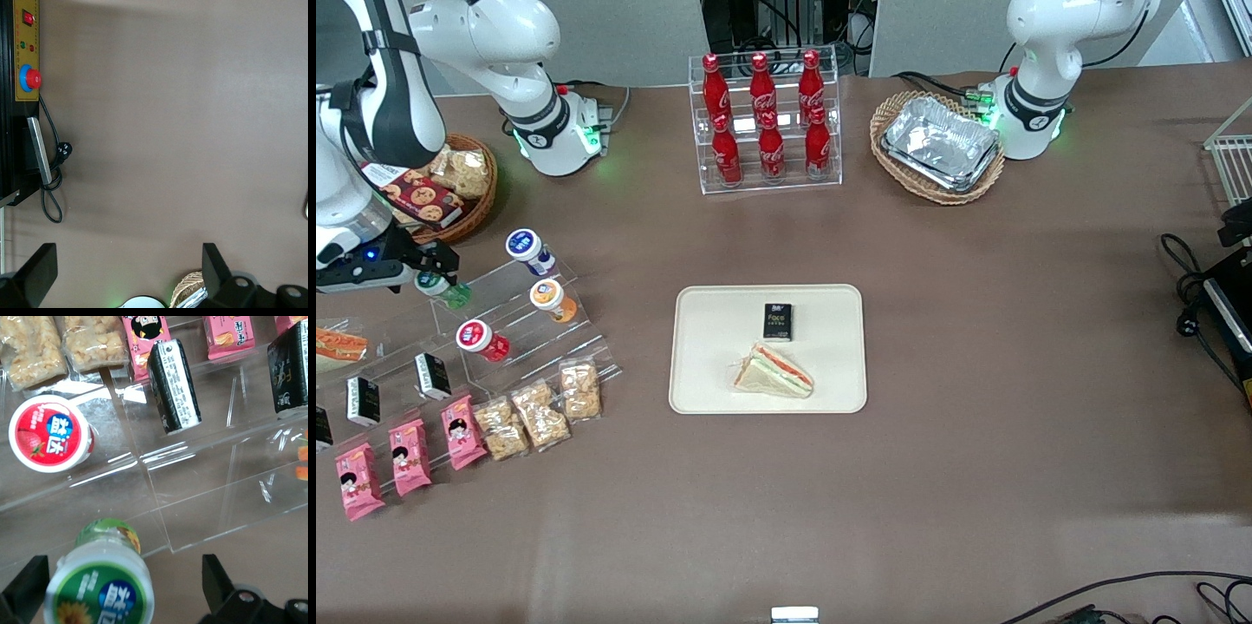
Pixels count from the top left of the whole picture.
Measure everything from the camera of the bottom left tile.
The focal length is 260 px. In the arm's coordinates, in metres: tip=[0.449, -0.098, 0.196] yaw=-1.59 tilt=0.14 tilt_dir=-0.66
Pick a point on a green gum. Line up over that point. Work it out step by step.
Green gum: at (98, 592)
Where the gripper would land: (127, 557)
Error right in the image ≈ -0.014 m
Error up in the image ≈ -0.005 m
Image right, in the arm's axes = (cos(yaw), sin(yaw)) = (cos(-1.59), sin(-1.59)) = (-0.019, -1.000)
Image up, in the arm's axes = (-sin(yaw), cos(yaw)) = (1.000, -0.019)
Move = error right × image right + error up × image up = -0.014 × (-0.019, -1.000) + (-0.005) × (1.000, -0.019) = (-0.005, 0.014) m
Target = tip + move = (0.449, -0.098) + (-0.005, 0.014) = (0.444, -0.084) m
Length of the move = √((-0.005)² + 0.014²) = 0.015 m
Lined up to begin with (within 0.02 m)? 0.015 < 0.02, so yes
